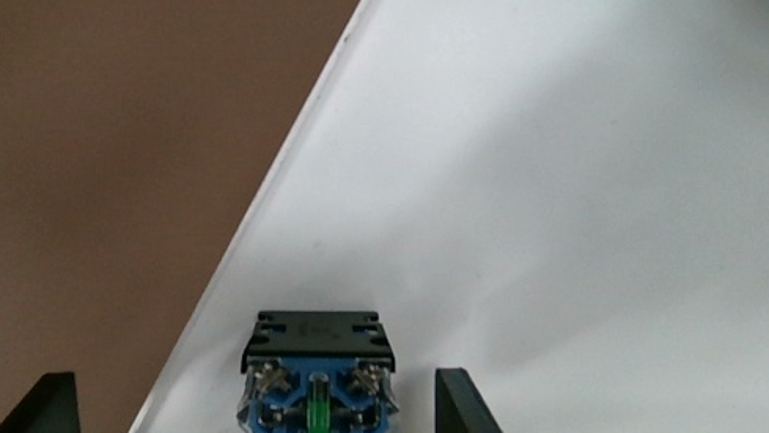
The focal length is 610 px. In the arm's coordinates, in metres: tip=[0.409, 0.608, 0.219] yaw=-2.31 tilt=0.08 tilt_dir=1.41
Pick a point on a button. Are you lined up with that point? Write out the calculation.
Button: pixel (316, 410)
Going straight down, the gripper lands at: (256, 380)
Offset right in the image ≈ 0.016 m
Offset up in the image ≈ 0.001 m
Image right, in the arm's axes = (cos(yaw), sin(yaw)) = (cos(-2.31), sin(-2.31)) = (-0.674, -0.739)
Image up, in the arm's axes = (-sin(yaw), cos(yaw)) = (0.739, -0.674)
Move = offset right · image right + offset up · image up = 0.016 · (-0.674, -0.739) + 0.001 · (0.739, -0.674) = (-0.010, -0.012) m
Goal = tip + move = (0.409, 0.608) + (-0.010, -0.012) = (0.399, 0.596) m
Distance to move = √((-0.010)² + (-0.012)²) = 0.016 m
Lined up (within 0.02 m)? 0.016 < 0.02, so yes
